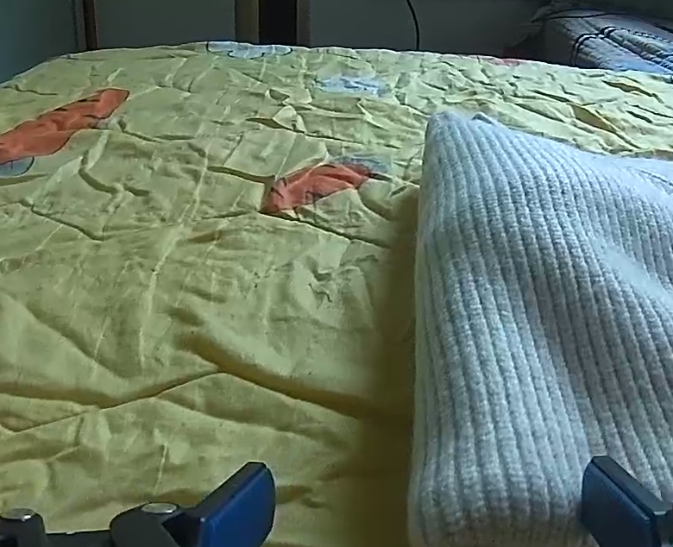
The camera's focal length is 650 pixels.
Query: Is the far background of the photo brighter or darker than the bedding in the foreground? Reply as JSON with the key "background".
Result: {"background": "darker"}
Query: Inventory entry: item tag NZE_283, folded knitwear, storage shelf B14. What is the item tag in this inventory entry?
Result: The item tag is NZE_283.
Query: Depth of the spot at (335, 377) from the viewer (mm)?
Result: 254
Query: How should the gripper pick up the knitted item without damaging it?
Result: Pinch a thick folded edge gently and lift slowly so the knit doesn't snag or stretch.
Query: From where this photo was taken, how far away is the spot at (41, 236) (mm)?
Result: 361
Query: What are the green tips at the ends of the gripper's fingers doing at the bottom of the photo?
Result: The gripper's tips are blue, not green, and they sit apart at the bottom of the photo.
